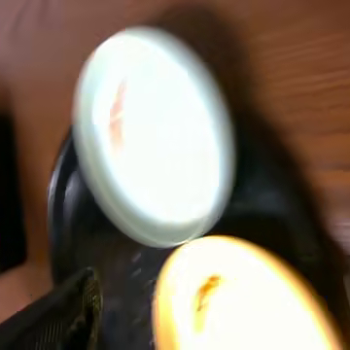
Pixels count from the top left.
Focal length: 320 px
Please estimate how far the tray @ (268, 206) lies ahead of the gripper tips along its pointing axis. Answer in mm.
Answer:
About 138 millimetres.
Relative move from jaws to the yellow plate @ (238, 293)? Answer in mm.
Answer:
18 millimetres to the right / 125 millimetres down / 123 millimetres forward.
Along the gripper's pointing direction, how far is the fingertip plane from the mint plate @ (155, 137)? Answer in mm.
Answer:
About 199 millimetres.
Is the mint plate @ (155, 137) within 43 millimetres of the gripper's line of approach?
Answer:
No.
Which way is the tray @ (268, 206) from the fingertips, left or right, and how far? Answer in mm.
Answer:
39 millimetres to the right.
